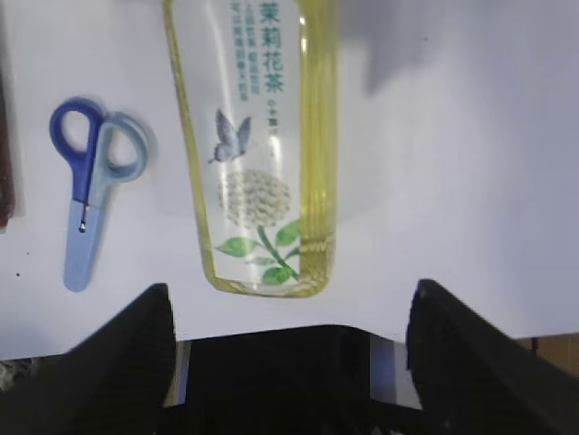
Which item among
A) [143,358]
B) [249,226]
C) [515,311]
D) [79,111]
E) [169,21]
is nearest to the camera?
[143,358]

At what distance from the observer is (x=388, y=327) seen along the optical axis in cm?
27.4

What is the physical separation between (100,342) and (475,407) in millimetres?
71

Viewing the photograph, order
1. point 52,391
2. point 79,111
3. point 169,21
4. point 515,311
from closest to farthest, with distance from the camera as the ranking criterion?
point 52,391 < point 169,21 < point 79,111 < point 515,311

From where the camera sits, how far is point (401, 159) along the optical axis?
0.730 feet

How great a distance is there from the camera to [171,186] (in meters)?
0.248

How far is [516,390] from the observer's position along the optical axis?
0.071m

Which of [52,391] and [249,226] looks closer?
[52,391]

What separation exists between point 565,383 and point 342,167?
0.165 m

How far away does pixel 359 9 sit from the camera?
0.633ft

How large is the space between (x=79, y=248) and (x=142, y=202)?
1.97 inches

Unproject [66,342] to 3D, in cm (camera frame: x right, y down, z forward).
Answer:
(-15.4, 8.6, 32.0)

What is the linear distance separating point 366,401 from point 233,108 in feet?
1.082

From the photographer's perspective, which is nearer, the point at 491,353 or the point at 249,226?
the point at 491,353

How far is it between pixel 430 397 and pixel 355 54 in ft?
0.490

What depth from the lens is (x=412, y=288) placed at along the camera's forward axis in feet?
0.846

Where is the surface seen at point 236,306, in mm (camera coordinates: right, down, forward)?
(-33, 55, 283)

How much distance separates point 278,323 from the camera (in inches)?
11.18

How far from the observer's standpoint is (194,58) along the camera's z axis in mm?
153

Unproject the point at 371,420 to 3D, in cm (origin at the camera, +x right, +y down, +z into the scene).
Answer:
(6.7, 16.6, 37.8)

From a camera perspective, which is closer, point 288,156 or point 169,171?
point 288,156

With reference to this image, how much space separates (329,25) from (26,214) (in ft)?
0.696

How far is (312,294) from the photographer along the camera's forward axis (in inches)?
7.81
